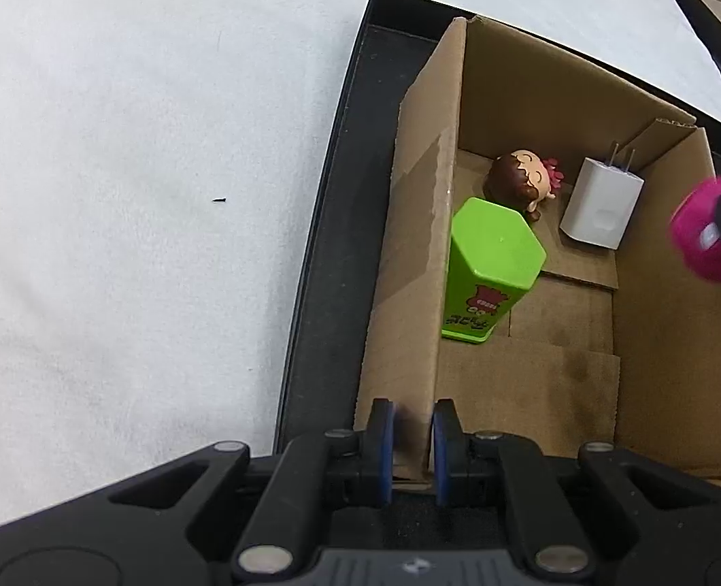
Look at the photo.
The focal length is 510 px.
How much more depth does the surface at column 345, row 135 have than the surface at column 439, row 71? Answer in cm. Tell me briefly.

by 8.8 centimetres

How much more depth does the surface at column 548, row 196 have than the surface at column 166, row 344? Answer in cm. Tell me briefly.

by 5.1 centimetres

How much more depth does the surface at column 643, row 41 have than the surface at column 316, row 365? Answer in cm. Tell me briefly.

by 16.6 centimetres

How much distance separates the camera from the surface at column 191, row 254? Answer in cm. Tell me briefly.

About 25.2 centimetres from the camera.

